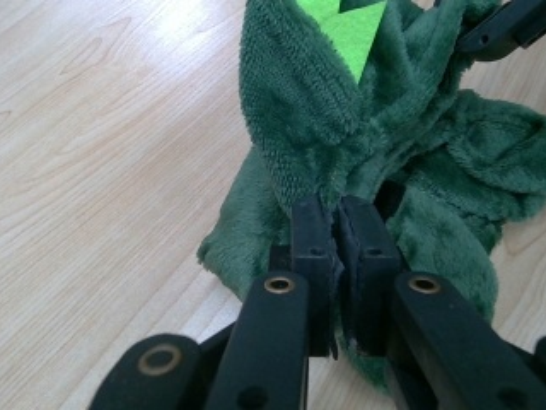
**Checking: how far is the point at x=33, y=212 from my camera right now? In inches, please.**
8.0in.

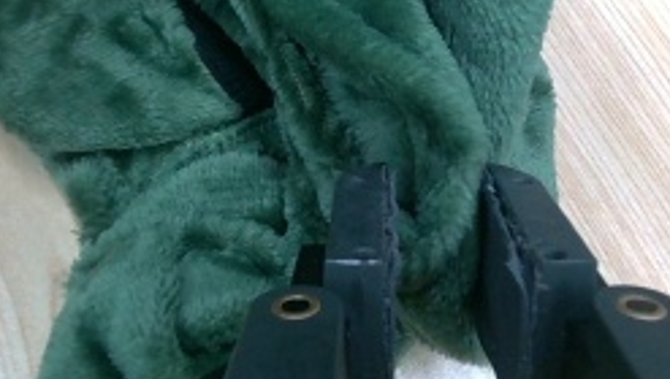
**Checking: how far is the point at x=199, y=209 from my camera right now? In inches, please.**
5.4in.

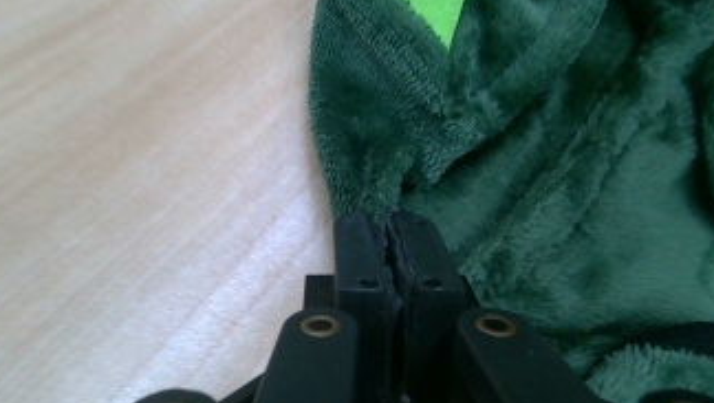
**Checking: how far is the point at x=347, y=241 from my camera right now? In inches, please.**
3.6in.

